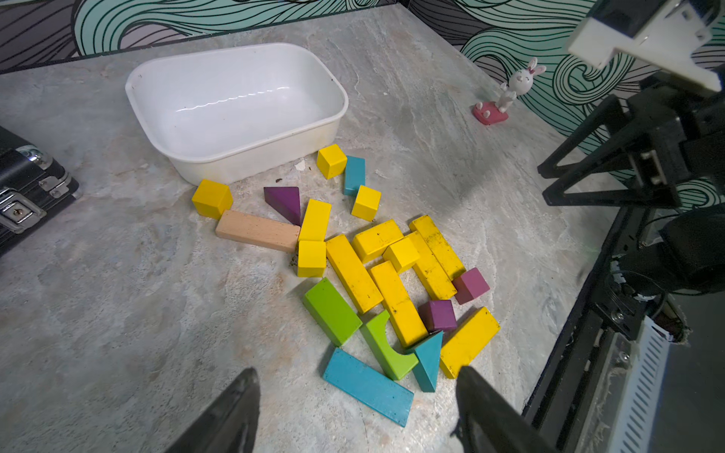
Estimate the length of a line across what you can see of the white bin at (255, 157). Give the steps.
Physical span ≈ 17.6 cm
Opposite edges: (230, 48), (248, 176)
Span in the image = √((248 - 230)² + (176 - 48)²) = 129 px
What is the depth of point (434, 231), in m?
0.350
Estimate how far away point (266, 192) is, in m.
0.307
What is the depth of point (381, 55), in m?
0.553
